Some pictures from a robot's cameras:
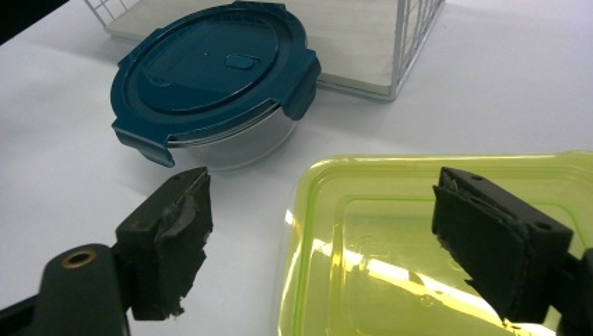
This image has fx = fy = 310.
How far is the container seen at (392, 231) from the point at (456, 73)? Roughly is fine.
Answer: 16 cm
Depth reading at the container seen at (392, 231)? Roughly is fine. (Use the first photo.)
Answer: 19 cm
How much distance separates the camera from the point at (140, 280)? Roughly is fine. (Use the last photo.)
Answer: 7 cm
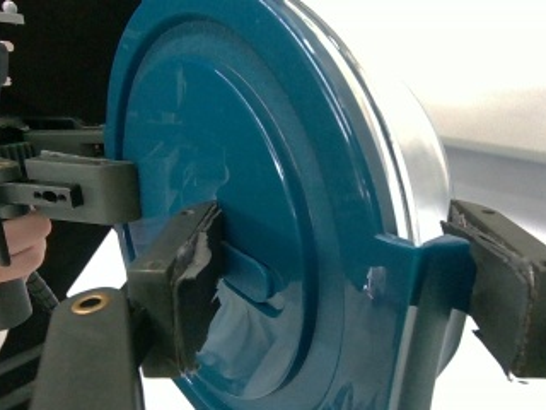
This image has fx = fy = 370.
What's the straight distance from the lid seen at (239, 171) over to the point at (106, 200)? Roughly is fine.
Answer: 6 cm
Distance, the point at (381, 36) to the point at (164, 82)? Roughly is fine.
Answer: 28 cm
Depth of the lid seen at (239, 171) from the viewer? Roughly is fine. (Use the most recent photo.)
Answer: 9 cm
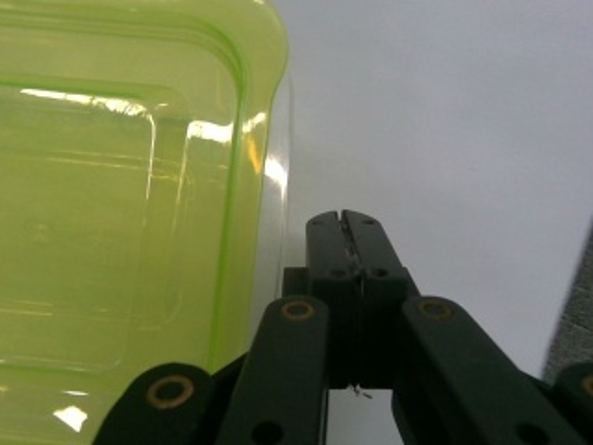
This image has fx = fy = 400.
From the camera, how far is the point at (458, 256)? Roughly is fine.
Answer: 14 cm
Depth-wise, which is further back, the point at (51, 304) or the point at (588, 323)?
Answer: the point at (588, 323)
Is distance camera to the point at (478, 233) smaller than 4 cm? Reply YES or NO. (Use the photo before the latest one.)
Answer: NO
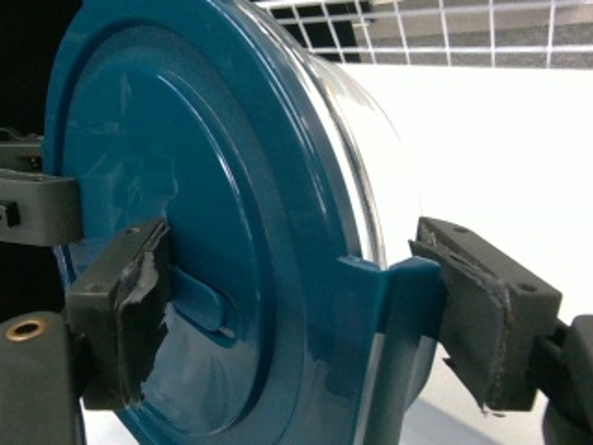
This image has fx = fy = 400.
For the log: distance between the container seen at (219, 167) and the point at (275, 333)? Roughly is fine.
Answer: 4 cm
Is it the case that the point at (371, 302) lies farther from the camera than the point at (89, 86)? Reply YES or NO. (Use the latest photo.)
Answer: NO
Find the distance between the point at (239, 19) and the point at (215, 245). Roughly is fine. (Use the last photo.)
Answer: 5 cm
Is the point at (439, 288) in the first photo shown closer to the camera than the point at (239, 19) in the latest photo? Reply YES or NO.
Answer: NO
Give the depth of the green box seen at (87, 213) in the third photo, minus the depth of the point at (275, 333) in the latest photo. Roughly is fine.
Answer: 6 cm
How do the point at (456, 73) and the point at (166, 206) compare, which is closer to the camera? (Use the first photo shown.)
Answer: the point at (166, 206)
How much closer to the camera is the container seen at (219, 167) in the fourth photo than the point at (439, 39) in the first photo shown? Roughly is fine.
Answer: 20 cm
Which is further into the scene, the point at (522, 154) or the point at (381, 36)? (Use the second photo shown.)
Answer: the point at (381, 36)
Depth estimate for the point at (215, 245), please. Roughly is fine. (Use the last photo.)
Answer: 9 cm
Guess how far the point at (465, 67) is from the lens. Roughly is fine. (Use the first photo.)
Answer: 26 cm
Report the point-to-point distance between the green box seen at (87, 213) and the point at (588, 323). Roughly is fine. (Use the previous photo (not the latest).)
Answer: 96 cm
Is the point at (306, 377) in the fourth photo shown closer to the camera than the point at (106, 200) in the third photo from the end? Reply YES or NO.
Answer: YES
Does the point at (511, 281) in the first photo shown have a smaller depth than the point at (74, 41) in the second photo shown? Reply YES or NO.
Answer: YES
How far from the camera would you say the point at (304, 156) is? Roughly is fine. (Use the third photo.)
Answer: 14 cm
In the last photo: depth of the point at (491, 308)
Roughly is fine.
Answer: 7 cm
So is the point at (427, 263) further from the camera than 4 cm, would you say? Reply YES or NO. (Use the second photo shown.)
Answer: YES
